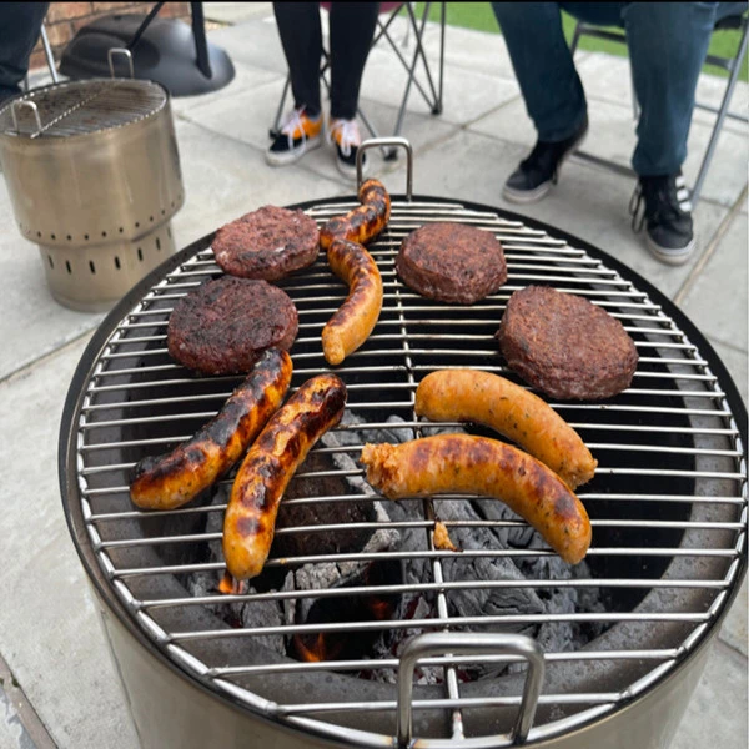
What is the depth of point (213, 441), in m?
0.494
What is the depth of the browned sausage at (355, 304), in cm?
60.3
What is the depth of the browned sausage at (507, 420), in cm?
52.8
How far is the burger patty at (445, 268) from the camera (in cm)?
67.3
